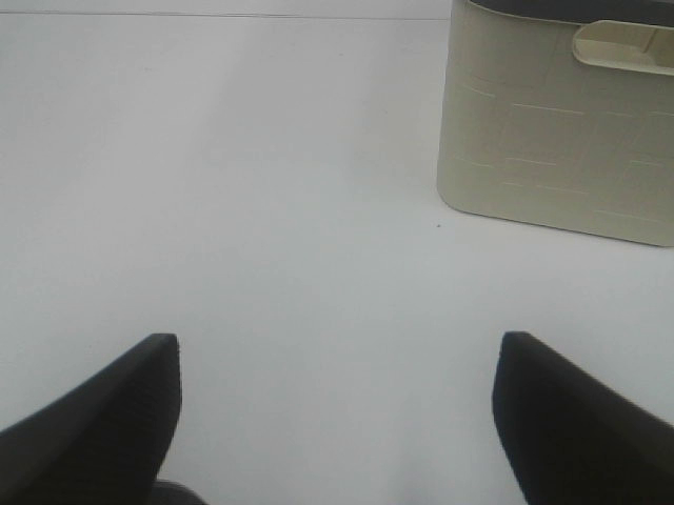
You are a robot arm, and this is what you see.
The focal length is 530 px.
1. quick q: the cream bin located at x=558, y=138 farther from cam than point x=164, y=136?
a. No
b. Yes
a
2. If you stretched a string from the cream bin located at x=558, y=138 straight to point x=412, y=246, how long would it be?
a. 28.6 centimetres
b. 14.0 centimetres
b
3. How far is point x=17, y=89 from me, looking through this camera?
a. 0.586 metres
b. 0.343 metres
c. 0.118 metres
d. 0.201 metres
a
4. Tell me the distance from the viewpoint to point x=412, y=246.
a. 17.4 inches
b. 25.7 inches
a
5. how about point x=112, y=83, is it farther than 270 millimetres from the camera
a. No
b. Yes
b
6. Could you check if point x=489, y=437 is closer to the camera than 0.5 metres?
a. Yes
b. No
a
